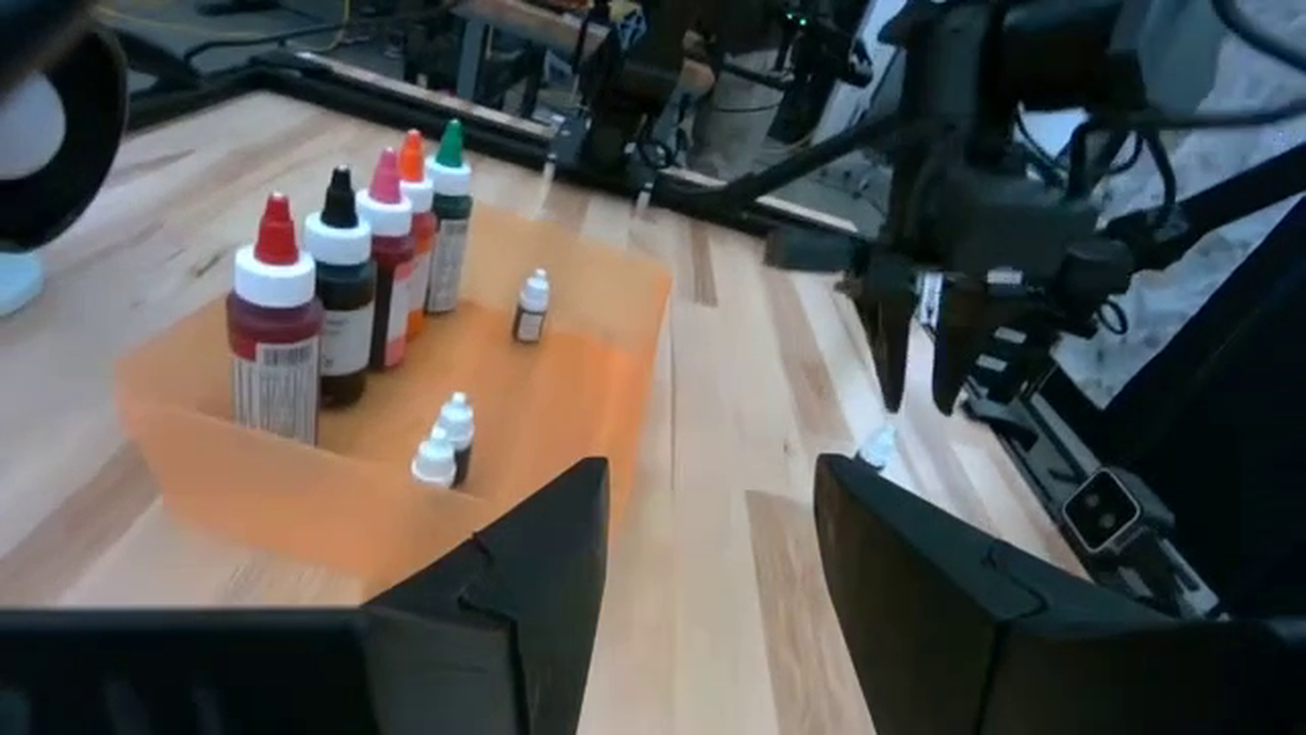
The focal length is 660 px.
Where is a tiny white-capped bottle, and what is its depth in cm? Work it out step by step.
Position in the image: (533, 303)
Edges: (524, 342), (540, 270)
Apparent size = √((540 - 524)² + (342 - 270)²) = 74 px
True size ≈ 4.9 cm
Depth = focal length × true size / apparent size = 660 × 4.9 / 74 = 43.7 cm
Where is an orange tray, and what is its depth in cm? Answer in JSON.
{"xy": [323, 503], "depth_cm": 24.1}
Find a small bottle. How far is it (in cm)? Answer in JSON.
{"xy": [274, 307], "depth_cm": 25.3}
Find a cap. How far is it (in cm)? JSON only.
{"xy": [433, 462], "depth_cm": 27.5}
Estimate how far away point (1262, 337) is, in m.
1.93
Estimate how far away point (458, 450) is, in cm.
30.4
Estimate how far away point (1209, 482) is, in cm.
197.8
